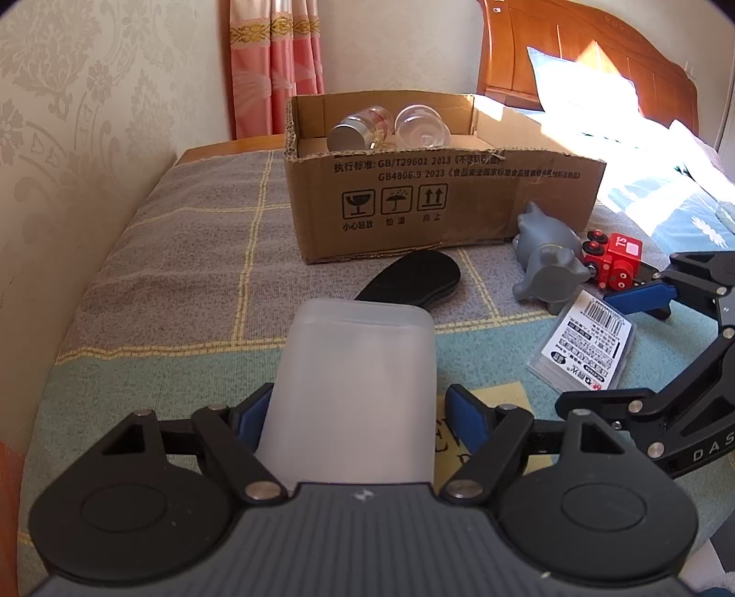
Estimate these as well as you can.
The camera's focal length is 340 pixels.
distance from camera to the spot at pixel (108, 296): 7.8 inches.
estimated 3D distance, the spot at pixel (297, 259) to the spot at pixel (76, 260): 7.4 inches.
depth excess of the spot at pixel (297, 259) over the spot at pixel (230, 312): 1.3 inches.
depth reading for the spot at pixel (276, 66): 26.7 inches.
